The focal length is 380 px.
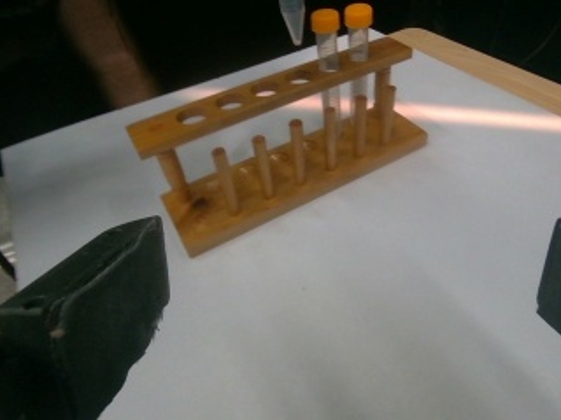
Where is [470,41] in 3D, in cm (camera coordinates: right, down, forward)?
(72.9, -64.9, 139.3)

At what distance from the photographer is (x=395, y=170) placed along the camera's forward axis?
0.339 m

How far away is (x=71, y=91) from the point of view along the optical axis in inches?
43.99

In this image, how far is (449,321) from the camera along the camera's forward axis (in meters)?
0.233

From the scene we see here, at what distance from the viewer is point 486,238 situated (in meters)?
0.273

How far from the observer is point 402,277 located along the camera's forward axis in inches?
10.25

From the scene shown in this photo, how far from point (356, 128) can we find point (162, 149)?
15.5cm

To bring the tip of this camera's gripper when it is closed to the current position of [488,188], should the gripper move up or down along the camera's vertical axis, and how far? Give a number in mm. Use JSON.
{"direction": "up", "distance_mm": 25}

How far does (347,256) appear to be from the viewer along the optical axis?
279 millimetres

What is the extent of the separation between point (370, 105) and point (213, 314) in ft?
0.943

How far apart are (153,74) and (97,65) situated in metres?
0.147

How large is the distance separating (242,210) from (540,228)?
0.230m

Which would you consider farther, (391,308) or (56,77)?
(56,77)

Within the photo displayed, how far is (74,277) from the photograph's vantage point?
65mm

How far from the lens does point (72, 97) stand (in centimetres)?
112.8

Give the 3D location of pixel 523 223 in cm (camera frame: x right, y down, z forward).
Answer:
(18.8, 1.0, 27.9)

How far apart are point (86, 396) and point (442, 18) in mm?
1688

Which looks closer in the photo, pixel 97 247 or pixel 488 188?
pixel 97 247

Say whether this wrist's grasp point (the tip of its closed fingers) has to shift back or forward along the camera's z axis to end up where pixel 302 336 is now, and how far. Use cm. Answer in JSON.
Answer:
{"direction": "forward", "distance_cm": 13.0}

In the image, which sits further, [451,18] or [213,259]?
[451,18]

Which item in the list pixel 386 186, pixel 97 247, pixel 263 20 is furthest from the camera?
pixel 263 20

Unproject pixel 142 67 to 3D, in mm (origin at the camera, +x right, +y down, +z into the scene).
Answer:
(-397, -416, 1142)

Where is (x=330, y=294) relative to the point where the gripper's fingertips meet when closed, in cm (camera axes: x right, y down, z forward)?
(1.6, 5.2, 14.7)

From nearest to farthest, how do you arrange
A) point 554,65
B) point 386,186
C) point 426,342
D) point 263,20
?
point 426,342, point 386,186, point 263,20, point 554,65

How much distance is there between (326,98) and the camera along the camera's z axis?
327mm

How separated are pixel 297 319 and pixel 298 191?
0.108 metres

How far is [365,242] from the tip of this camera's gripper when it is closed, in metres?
0.182
